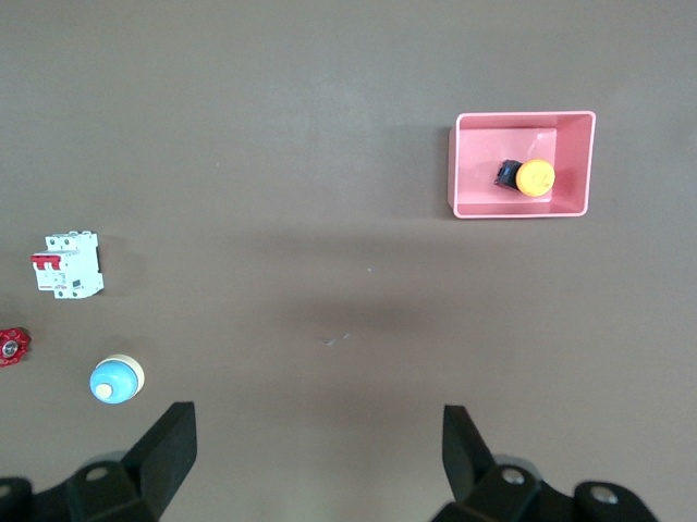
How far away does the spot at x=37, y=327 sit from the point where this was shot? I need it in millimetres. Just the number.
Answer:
568
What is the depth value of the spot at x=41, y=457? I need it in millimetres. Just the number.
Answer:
611
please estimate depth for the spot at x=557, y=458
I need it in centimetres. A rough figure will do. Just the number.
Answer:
60
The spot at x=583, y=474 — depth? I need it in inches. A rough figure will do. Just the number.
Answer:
24
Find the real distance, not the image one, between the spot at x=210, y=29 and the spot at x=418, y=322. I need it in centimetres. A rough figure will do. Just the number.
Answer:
44
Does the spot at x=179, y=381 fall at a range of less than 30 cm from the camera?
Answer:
Nope.
